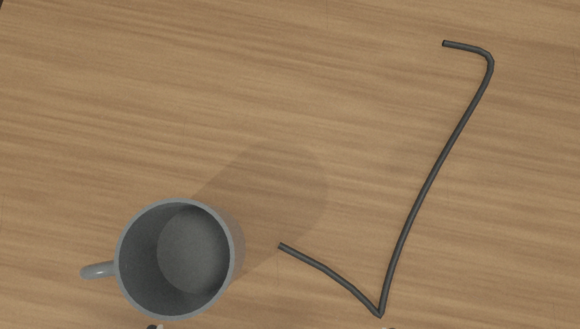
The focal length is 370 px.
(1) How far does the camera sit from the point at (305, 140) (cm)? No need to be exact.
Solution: 33
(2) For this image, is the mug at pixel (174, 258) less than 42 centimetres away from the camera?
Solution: yes
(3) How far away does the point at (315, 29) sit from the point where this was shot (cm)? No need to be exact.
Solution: 34
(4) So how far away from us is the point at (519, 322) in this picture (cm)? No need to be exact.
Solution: 31
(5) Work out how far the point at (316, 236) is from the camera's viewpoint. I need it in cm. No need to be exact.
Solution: 31
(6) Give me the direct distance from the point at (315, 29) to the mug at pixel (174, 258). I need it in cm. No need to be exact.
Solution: 24
